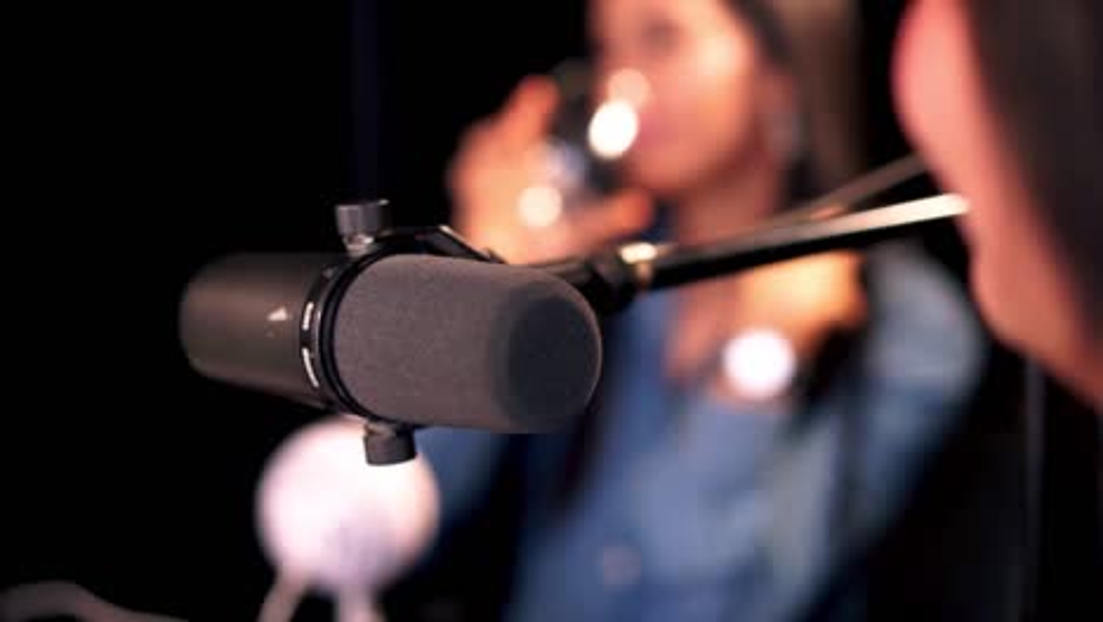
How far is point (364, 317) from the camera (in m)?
0.496
